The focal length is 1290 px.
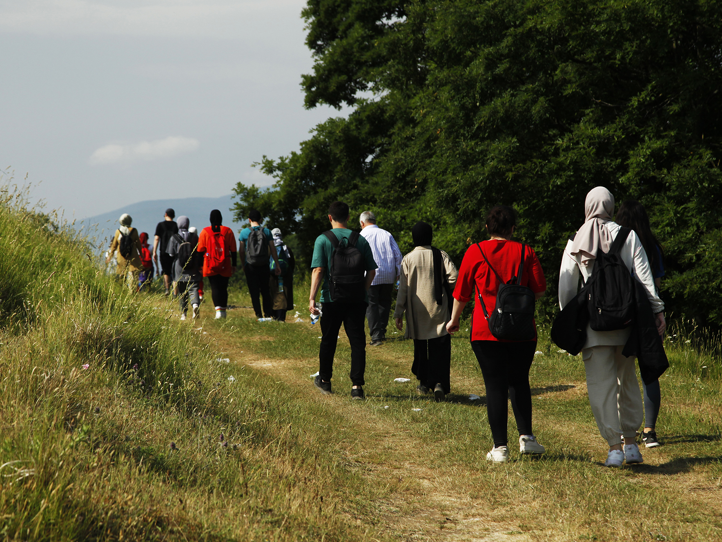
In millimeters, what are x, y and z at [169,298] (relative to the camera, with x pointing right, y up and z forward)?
(-2335, -331, 15675)

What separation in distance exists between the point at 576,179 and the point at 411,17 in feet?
52.4

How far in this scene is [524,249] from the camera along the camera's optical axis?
33.9ft

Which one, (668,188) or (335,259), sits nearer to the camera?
(335,259)

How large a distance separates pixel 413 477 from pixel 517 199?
15.2 m

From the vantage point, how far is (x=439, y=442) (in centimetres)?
1135

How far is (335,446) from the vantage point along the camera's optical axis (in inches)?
427

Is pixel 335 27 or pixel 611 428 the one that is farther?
pixel 335 27

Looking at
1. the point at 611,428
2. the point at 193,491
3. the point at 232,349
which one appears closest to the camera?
the point at 193,491

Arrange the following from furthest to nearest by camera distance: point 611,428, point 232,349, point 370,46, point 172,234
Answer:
point 370,46 > point 172,234 > point 232,349 > point 611,428

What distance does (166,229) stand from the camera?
102 feet

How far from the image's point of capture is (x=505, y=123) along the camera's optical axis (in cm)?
2496

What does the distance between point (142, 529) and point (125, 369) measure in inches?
215

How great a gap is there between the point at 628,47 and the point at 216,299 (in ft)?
32.5

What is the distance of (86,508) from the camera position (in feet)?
19.8

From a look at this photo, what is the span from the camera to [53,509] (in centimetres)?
568

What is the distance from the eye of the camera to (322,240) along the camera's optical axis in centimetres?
1450

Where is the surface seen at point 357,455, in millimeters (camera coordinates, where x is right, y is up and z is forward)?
(-29, -1515, 10547)

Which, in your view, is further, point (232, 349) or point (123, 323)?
point (232, 349)

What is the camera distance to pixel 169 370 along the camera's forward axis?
40.5ft

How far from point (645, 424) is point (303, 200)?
41034 millimetres

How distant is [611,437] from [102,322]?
4.90 metres

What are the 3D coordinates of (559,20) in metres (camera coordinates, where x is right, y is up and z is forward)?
(3.51, 4.43, 22.83)
